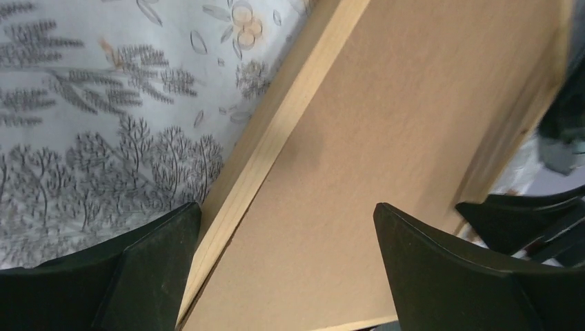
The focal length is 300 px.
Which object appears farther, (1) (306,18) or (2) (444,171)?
(2) (444,171)

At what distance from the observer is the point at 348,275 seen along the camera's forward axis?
28.6 centimetres

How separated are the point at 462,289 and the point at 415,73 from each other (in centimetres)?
17.4

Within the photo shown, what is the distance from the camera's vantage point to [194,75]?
0.403 ft

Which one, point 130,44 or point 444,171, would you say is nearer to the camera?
point 130,44

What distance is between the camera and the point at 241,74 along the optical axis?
0.14m

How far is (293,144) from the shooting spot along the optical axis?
170 mm

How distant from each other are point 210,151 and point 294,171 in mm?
56

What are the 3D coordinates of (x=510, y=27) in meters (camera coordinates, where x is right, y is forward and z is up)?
(0.198, 0.268, 0.129)

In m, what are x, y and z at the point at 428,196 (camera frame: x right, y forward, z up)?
(0.144, 0.317, -0.030)

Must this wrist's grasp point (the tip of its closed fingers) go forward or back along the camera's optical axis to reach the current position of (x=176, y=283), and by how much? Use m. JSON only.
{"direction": "back", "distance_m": 0.035}

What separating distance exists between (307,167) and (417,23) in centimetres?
11.7

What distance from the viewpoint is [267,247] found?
0.647 feet

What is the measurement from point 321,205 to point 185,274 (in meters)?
0.11

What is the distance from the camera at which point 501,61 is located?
283mm

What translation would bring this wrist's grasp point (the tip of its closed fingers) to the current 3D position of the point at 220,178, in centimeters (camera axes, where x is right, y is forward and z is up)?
(-3.5, 0.1, 1.4)

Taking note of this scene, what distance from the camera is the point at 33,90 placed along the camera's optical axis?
0.09 m

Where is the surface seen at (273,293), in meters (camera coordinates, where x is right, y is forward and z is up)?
(-0.016, 0.225, -0.095)

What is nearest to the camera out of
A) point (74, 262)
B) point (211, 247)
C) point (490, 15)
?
point (74, 262)

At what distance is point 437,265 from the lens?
0.09 m

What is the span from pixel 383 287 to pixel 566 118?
361 mm

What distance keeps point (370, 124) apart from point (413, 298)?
12.8cm

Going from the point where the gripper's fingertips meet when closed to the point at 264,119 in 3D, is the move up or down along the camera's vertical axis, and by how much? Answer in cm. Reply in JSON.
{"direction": "up", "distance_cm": 4.2}

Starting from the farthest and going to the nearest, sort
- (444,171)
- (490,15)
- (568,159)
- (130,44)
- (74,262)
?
(568,159)
(444,171)
(490,15)
(130,44)
(74,262)

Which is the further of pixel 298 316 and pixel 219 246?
pixel 298 316

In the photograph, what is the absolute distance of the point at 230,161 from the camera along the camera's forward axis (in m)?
0.15

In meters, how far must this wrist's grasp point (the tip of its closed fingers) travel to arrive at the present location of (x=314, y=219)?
0.07
